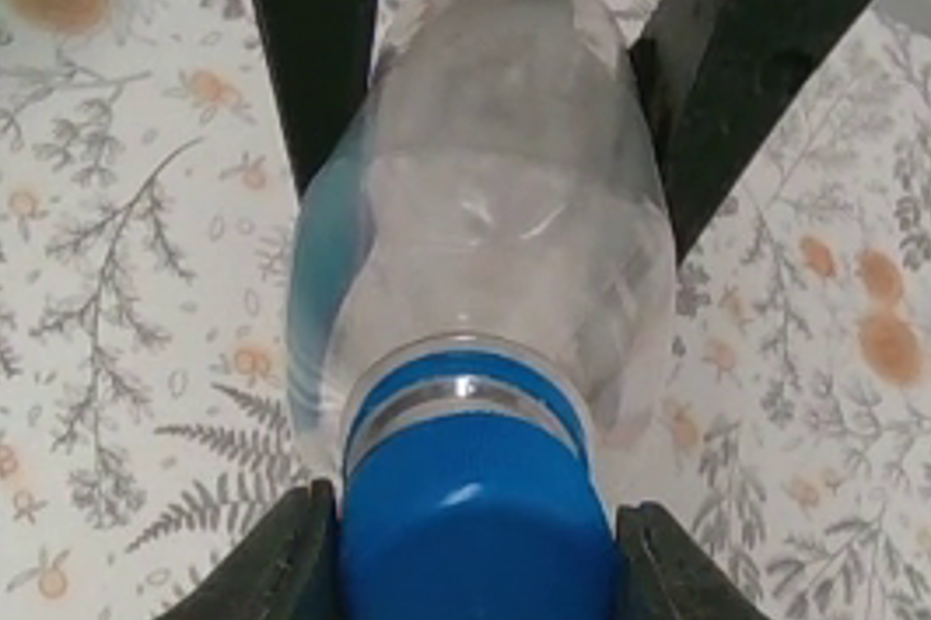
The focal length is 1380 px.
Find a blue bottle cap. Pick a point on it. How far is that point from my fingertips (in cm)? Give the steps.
Where the fingertips would meet: pixel (480, 532), depth ≈ 14.9 cm
Blue bottle cap: pixel (474, 558), depth ≈ 13.8 cm
Forward = object depth - fingertip depth = 13.8 - 14.9 = -1.1 cm
Right of the fingertips ≈ -0.1 cm
Down from the fingertips ≈ 0.1 cm
Total distance = sqrt(forward^2 + right^2 + down^2) = sqrt((-1.1)^2 + (-0.1)^2 + 0.1^2) = 1.1 cm
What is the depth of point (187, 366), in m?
0.482
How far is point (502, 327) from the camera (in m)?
0.169
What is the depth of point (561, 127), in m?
0.197
